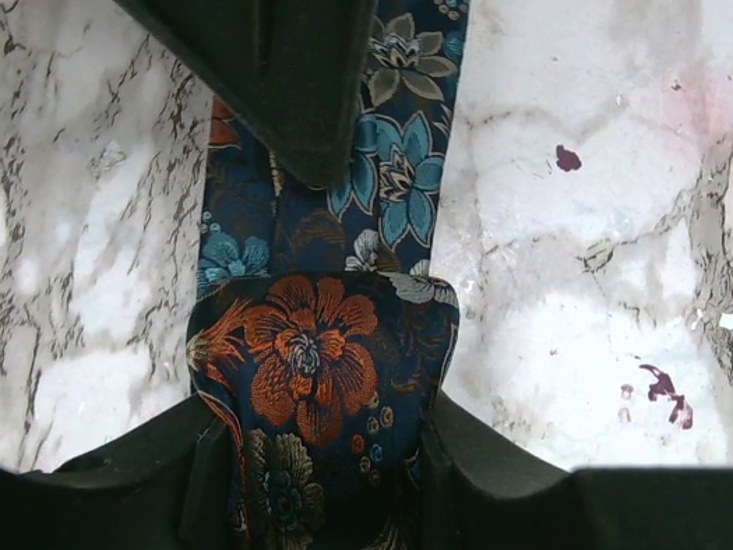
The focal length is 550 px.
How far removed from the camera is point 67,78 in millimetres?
158

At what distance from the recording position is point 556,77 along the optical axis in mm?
184

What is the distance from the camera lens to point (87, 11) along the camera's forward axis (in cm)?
16.2

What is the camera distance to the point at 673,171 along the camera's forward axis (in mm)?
186

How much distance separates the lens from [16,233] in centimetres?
15.0

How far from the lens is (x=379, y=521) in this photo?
105mm

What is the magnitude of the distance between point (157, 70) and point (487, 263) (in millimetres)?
115

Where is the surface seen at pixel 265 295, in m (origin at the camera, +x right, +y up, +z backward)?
(-0.020, -0.004, -0.111)

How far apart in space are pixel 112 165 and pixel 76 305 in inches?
1.62

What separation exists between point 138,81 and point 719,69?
193mm

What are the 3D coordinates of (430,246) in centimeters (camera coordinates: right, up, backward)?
(1.9, 0.8, -16.4)

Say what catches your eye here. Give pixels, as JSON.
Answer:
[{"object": "tie", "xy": [323, 358]}]

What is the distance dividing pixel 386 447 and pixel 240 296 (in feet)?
0.137

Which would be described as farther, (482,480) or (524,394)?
(524,394)

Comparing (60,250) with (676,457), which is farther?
(676,457)

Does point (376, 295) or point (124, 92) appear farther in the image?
point (124, 92)

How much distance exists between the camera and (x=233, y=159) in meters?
0.156

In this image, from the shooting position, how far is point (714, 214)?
0.186 meters
